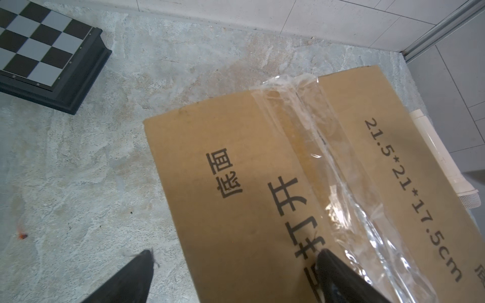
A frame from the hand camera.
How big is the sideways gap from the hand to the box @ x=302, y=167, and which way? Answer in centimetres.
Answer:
4.4 centimetres right
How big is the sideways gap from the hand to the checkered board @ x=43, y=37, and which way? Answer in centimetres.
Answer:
26.4 centimetres left
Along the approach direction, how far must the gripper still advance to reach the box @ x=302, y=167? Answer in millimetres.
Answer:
31 millimetres
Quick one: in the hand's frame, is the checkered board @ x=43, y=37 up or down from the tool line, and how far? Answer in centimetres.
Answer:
12.8 centimetres up
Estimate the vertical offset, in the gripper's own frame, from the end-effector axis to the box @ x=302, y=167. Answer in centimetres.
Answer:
3.6 centimetres up
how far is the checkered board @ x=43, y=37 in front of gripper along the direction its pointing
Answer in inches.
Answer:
8.9 inches
